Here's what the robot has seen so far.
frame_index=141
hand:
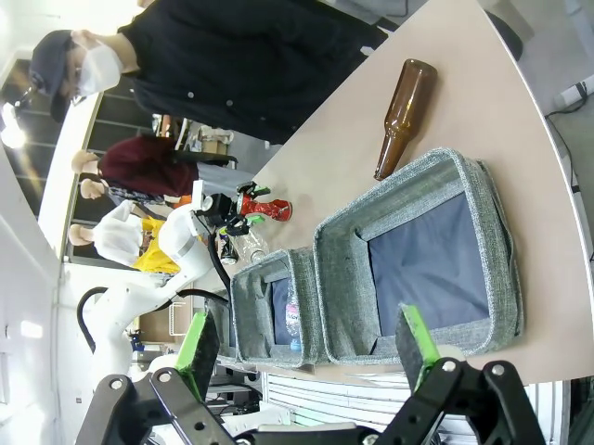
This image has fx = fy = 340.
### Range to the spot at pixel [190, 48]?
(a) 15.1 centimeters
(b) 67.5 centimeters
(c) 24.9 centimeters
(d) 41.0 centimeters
b

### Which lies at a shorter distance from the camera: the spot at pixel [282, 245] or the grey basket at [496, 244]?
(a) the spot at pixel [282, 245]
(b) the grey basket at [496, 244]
b

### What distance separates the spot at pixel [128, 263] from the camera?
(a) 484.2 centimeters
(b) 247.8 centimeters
b

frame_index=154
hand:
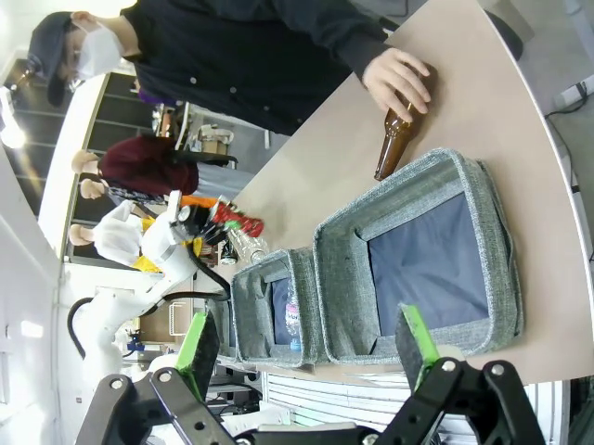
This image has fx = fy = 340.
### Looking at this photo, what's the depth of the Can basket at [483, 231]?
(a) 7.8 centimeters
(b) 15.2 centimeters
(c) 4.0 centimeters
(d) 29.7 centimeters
d

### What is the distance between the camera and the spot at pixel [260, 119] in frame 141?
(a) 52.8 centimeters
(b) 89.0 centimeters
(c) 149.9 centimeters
b

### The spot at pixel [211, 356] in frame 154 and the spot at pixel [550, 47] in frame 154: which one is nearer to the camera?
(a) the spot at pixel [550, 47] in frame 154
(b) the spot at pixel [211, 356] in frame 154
b

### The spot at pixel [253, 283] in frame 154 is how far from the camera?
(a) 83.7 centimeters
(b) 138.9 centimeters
a

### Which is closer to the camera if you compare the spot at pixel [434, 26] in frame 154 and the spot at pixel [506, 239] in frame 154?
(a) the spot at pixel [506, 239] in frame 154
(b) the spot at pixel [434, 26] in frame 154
a

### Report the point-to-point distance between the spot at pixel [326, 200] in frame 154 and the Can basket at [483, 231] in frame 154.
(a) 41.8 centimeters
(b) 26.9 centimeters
a

